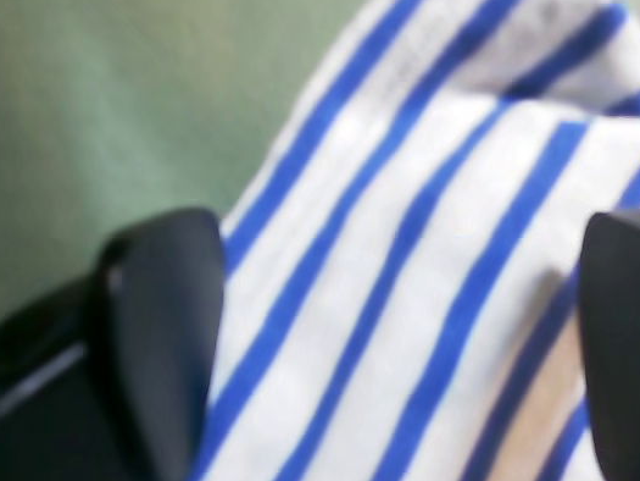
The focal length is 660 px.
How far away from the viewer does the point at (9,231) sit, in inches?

The camera is 5.6 inches from the point at (9,231).

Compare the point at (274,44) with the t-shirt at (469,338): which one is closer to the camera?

The nearer one is the t-shirt at (469,338).

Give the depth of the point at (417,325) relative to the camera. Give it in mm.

133 millimetres.

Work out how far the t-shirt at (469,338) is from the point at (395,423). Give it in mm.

About 23 millimetres.

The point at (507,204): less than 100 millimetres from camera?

no

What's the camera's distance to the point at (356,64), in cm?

Roughly 15.6 centimetres.

